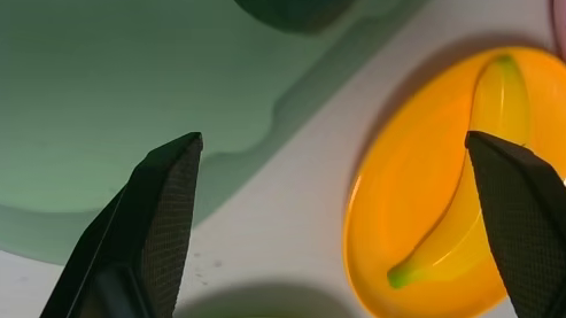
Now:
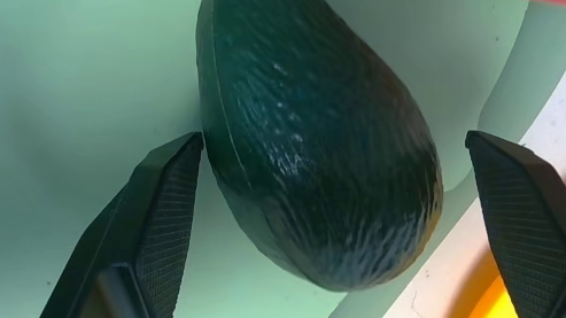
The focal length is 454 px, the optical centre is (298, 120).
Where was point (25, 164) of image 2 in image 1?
out of view
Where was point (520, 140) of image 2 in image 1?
out of view
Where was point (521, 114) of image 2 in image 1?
out of view
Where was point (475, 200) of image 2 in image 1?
[405, 32]
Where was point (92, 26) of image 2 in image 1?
out of view
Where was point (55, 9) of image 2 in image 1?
out of view
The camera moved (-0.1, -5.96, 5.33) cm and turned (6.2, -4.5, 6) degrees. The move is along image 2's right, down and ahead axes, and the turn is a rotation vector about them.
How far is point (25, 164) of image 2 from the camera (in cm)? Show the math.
Match in image 1: out of view, so can't triangulate
Estimated depth ≈ 13.0 cm
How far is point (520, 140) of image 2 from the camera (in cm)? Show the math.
Match in image 1: out of view, so can't triangulate
Estimated depth ≈ 18.5 cm
